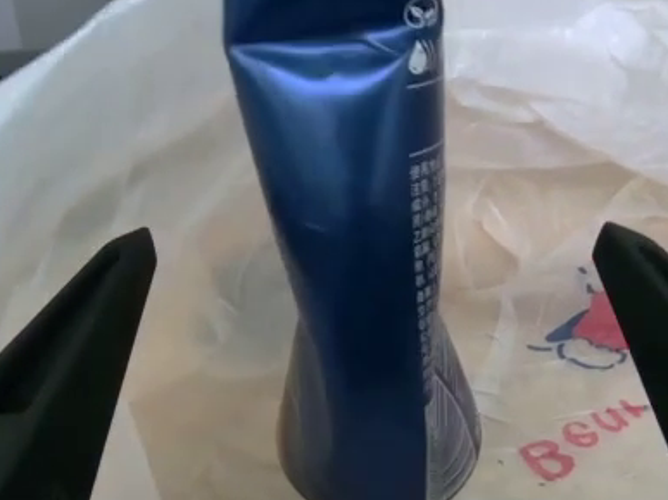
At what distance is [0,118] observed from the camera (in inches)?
4.00

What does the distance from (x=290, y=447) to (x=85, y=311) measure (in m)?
0.064

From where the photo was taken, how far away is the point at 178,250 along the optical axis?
0.627ft

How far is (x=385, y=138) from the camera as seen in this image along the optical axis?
8.1 cm

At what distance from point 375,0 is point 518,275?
20.3 cm

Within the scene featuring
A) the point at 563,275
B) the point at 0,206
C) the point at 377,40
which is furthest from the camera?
the point at 563,275

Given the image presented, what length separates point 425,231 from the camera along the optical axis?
91 mm

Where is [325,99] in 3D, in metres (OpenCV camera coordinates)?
(-0.001, -0.021, 0.079)

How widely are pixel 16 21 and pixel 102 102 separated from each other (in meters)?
0.312

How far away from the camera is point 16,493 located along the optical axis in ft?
0.219

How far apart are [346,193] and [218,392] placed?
125 millimetres

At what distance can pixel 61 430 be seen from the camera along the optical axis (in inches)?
3.10

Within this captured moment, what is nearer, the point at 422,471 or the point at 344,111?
the point at 344,111

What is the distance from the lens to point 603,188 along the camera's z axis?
0.241 m

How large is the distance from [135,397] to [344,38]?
0.449ft

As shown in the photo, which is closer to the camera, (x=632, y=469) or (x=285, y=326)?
(x=632, y=469)

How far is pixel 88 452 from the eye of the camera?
0.285 feet

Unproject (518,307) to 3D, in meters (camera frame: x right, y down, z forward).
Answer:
(0.081, 0.025, 0.246)

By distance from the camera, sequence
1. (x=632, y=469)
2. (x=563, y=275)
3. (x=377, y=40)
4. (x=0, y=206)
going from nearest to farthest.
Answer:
(x=377, y=40), (x=0, y=206), (x=632, y=469), (x=563, y=275)

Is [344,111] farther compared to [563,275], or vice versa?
[563,275]

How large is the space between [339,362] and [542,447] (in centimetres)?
11.0

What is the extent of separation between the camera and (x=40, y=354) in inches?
3.35

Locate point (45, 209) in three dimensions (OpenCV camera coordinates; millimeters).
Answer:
(-63, -9, 125)
